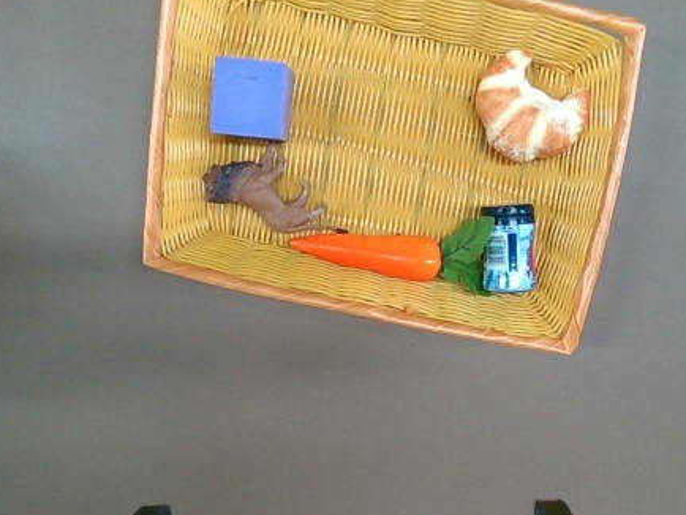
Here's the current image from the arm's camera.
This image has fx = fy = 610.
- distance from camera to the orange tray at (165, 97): 52.4 centimetres
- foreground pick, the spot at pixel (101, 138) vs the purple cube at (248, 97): the purple cube at (248, 97)
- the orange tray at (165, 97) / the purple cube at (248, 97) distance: 6.8 centimetres
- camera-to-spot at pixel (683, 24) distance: 53.9 centimetres
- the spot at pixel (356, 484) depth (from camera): 61.7 centimetres
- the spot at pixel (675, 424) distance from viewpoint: 57.9 centimetres
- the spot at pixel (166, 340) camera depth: 62.1 centimetres
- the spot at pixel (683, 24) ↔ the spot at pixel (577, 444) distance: 41.2 centimetres
